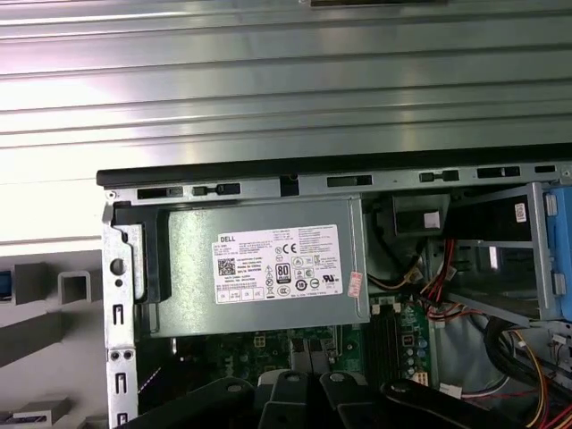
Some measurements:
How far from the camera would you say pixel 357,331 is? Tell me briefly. Pixel 357,331 sits about 0.352 metres away.
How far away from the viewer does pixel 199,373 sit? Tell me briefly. Somewhere near 0.286 metres.
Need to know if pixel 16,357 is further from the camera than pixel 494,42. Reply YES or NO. NO
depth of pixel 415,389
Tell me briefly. Around 0.106 metres.
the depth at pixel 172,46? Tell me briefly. About 0.384 metres.
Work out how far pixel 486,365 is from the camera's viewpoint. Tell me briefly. The camera is 0.369 metres from pixel 486,365.
